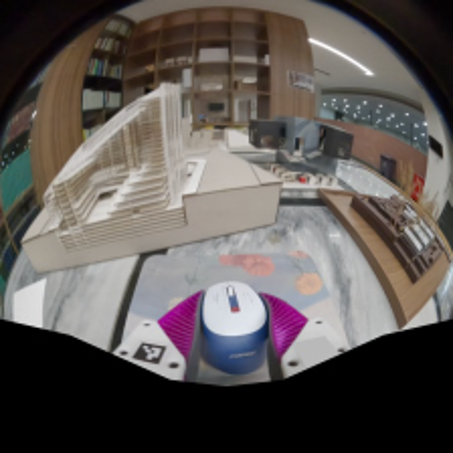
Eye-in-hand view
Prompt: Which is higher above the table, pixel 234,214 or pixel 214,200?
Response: pixel 214,200

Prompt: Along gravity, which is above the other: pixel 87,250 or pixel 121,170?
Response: pixel 121,170

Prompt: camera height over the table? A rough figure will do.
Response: 7 inches

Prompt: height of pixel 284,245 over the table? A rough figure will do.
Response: 0 inches

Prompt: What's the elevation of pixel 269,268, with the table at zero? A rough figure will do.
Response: 0 inches

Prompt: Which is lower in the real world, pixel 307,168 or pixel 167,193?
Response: pixel 307,168

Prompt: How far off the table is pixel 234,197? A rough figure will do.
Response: 3 inches

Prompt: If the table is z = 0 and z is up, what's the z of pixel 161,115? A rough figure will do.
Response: 8 inches

